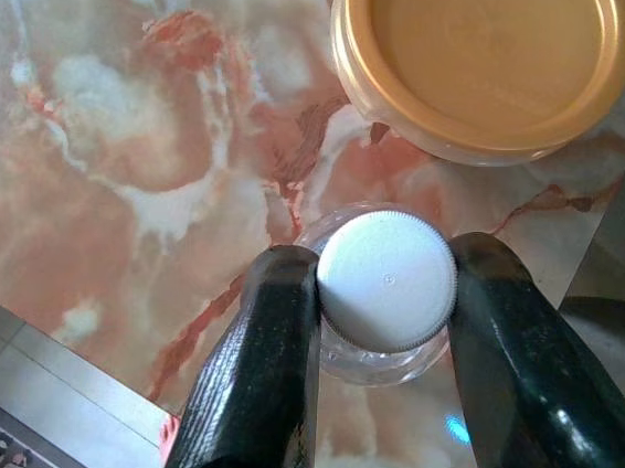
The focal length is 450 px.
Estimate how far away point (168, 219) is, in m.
0.219
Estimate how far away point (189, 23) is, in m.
0.236
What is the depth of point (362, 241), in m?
0.088
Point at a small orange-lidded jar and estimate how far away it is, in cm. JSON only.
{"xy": [490, 68], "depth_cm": 18.9}
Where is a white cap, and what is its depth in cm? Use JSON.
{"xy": [387, 273], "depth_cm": 8.7}
